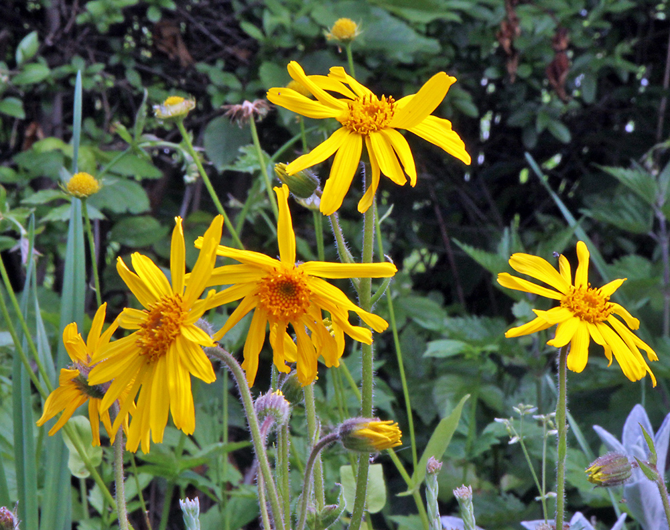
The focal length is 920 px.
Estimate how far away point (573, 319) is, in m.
0.285
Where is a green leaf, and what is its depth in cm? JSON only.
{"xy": [436, 445], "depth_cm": 30.1}
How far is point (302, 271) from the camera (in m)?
0.253
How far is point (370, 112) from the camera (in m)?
0.272
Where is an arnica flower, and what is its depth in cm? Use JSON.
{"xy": [161, 340], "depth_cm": 24.5}
